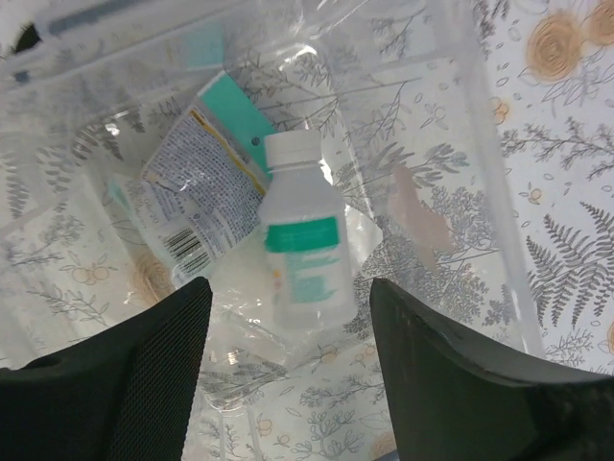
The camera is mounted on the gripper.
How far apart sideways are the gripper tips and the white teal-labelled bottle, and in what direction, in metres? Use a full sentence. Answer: The TCP must translate sideways to align with the white teal-labelled bottle, by 0.005 m right.
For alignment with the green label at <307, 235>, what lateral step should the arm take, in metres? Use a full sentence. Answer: The left-right offset of the green label at <307, 235> with respect to the end effector is 0.008 m right.
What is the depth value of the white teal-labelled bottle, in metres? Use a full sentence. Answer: The white teal-labelled bottle appears at a camera distance of 0.202 m.
